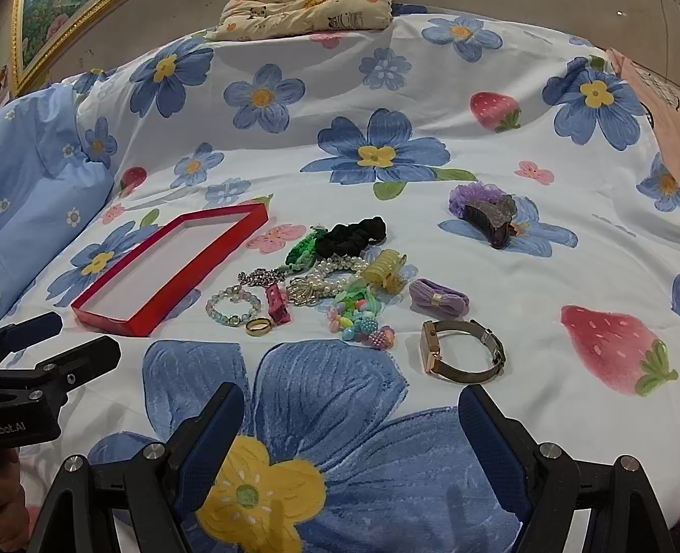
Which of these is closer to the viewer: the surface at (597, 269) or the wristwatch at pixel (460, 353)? wristwatch at pixel (460, 353)
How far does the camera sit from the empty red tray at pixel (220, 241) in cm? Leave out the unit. 39.0
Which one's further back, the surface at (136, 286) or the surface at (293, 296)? surface at (136, 286)
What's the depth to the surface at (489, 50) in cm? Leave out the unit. 50.5
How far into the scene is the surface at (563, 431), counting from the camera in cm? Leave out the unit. 13.9
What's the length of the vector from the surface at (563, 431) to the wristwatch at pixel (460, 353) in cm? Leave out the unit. 9.5
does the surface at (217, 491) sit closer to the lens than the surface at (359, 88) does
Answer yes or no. Yes.
